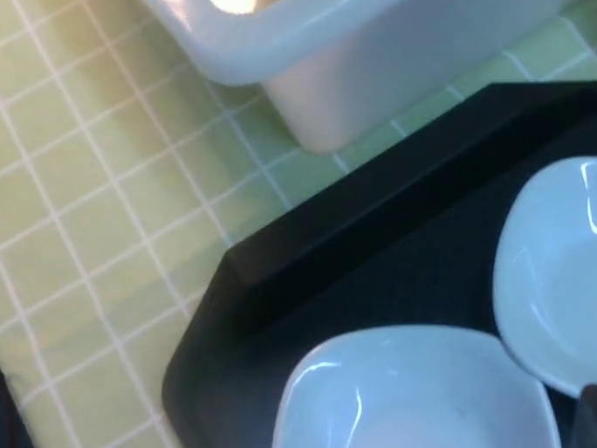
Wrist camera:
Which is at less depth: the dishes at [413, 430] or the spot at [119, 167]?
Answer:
dishes at [413, 430]
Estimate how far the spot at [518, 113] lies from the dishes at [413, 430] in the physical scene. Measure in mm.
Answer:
170
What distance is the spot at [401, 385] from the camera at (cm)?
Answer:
38.0
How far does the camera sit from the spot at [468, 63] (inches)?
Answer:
17.5
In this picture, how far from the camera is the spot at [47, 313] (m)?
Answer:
0.449
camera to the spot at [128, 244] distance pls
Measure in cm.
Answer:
45.7
